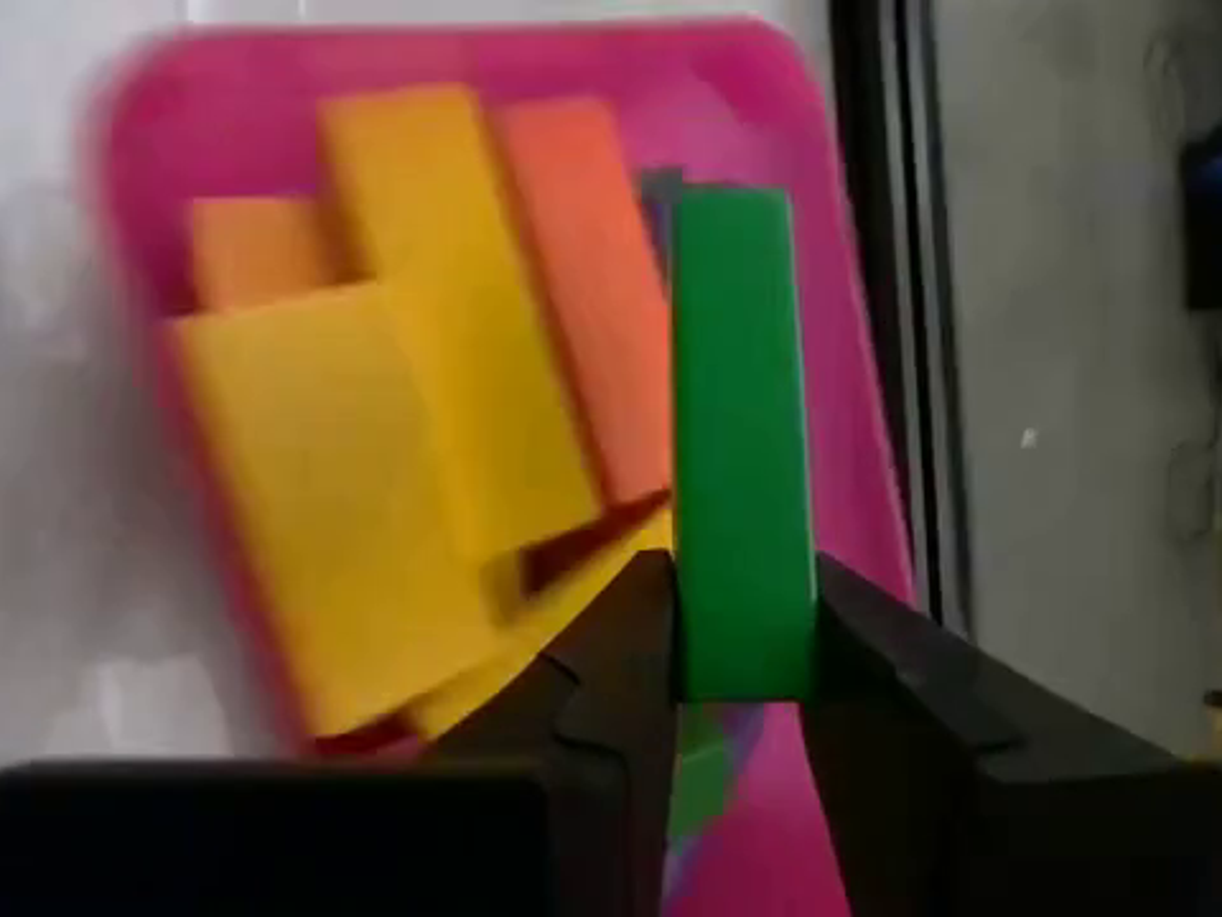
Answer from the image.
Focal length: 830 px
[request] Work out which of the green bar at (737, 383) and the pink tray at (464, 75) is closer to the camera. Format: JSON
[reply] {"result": "green bar"}
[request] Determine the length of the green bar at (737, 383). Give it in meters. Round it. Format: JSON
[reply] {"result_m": 0.06}
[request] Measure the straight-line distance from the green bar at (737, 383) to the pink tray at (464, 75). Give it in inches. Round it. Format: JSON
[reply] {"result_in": 3}
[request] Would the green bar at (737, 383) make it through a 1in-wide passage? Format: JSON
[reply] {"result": true}
